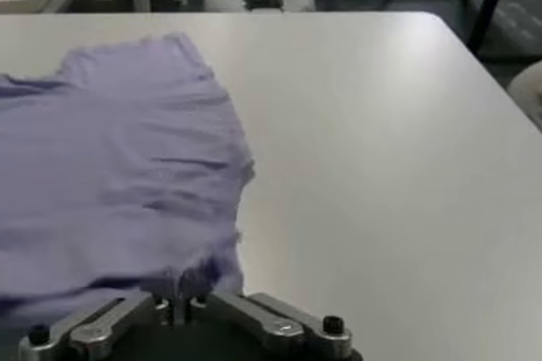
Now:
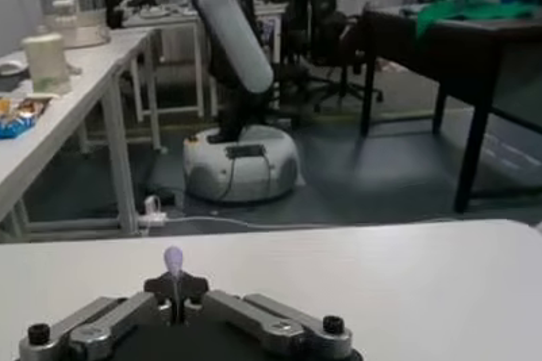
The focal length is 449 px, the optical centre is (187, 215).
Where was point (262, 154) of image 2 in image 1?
[280, 7]
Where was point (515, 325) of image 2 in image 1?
[393, 58]
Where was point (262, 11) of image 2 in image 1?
out of view
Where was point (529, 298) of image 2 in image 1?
[410, 48]
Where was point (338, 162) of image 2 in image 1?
hidden
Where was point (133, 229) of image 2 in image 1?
hidden
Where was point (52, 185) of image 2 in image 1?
hidden
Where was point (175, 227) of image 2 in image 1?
hidden
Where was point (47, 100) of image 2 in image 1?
out of view
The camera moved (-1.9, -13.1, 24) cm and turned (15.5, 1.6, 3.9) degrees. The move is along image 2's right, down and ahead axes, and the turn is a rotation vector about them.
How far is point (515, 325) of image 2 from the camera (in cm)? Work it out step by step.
Same point in image 1: (393, 58)
Lens distortion: small
With the camera's turn undone = (393, 58) rotated by (-15.5, -1.6, -3.9) degrees = (360, 174)
Parallax in x = 360 - 515 = -155 px
Pixels from centre = 360 - 187 = 173 px
Depth = (focal length * move right - pixels from centre * move ahead) / parallax = (449 * (-1.9) - 173 * 24) / (-155) = (-853.1 - 4152) / (-155) = -5005.1 / (-155) = 32.3 cm
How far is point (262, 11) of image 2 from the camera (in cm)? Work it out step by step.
Same point in image 1: out of view, so can't triangulate
Depth ~ 344.0 cm
